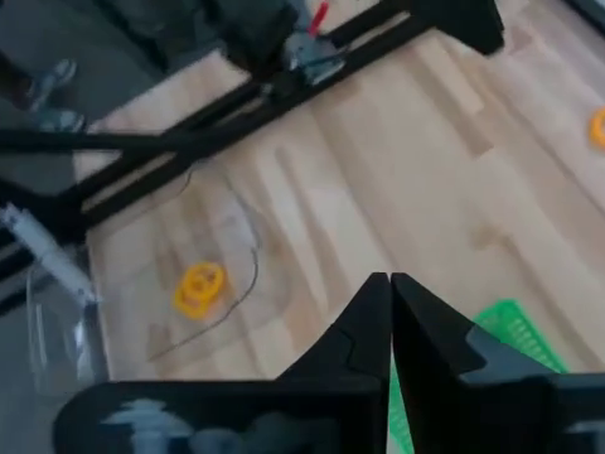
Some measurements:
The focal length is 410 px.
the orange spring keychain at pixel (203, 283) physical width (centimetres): 7.1
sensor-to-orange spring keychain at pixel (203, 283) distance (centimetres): 49.8
